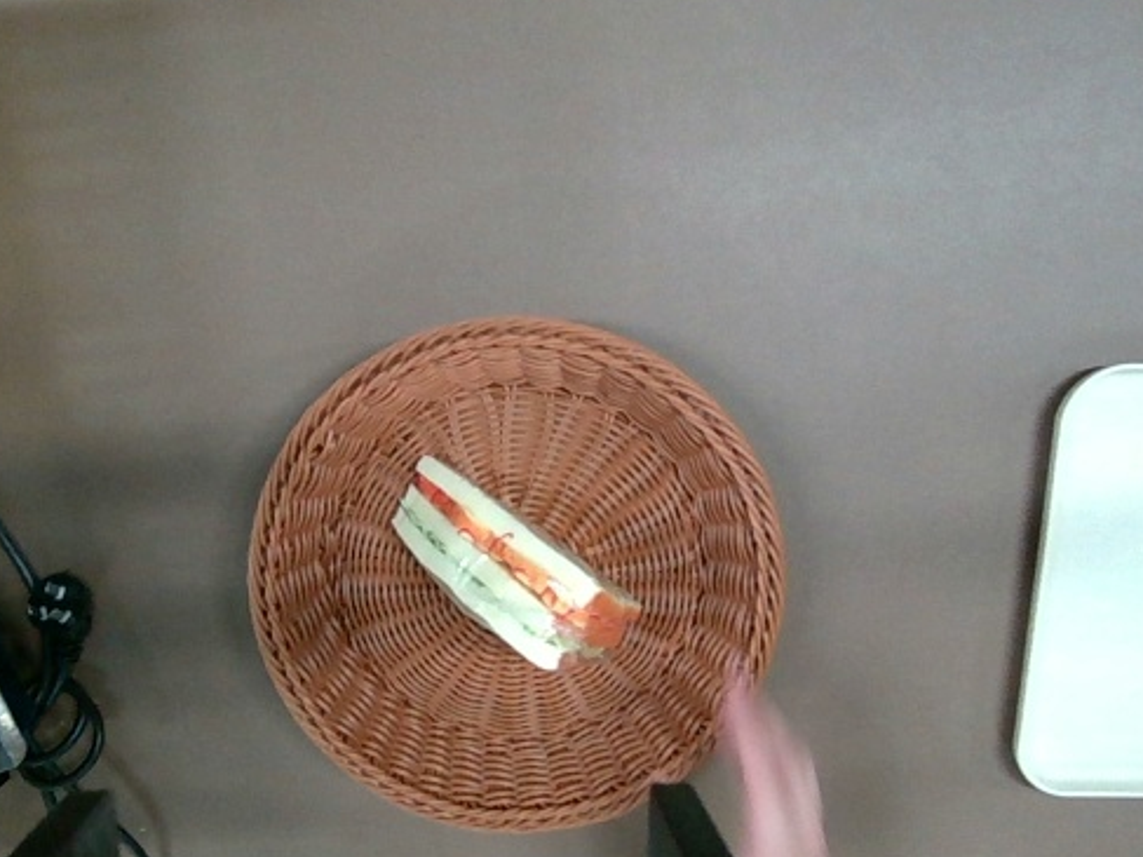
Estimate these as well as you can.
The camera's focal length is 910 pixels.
**Question:** In a smallest-to-largest lineup, would putting the basket seen at x=353, y=677 before the sandwich be a mistake?
(A) yes
(B) no
**Answer:** A

**Question:** Was the camera aimed too far left to have the basket seen at x=353, y=677 centred?
(A) yes
(B) no
**Answer:** B

**Question:** Would a computed width ratio of the sandwich over the basket seen at x=353, y=677 below one be a mistake?
(A) yes
(B) no
**Answer:** B

